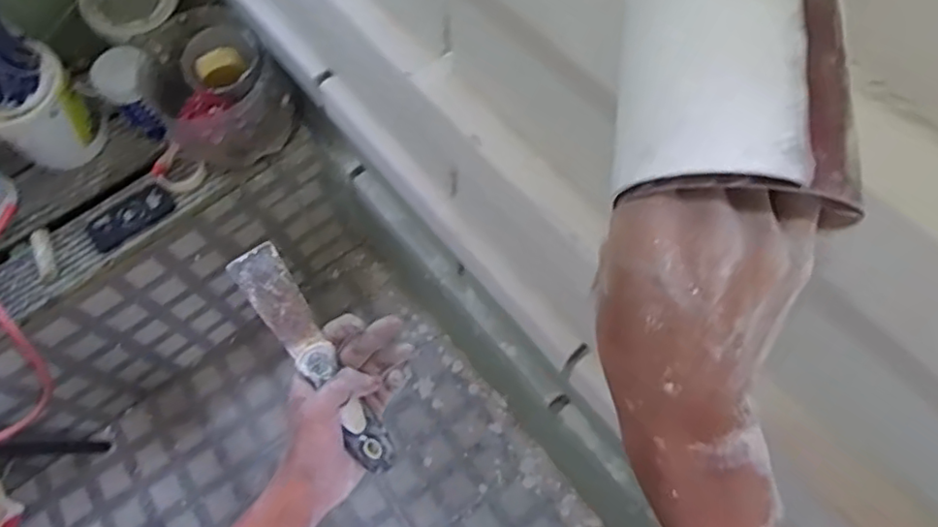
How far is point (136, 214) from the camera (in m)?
1.276
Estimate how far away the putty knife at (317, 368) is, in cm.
48.1
